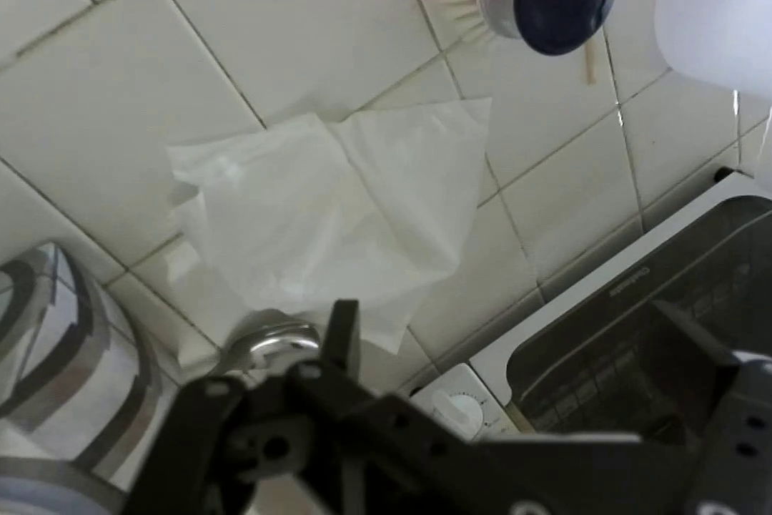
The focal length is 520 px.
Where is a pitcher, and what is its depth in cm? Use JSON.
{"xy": [763, 50], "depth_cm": 29.9}
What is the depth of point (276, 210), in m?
0.31
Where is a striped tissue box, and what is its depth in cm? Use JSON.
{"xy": [63, 357], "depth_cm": 22.0}
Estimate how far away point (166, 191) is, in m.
0.29
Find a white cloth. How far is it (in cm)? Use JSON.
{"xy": [327, 215], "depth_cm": 32.7}
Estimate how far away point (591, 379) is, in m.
0.38
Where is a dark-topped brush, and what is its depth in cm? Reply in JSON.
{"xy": [562, 22], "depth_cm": 24.9}
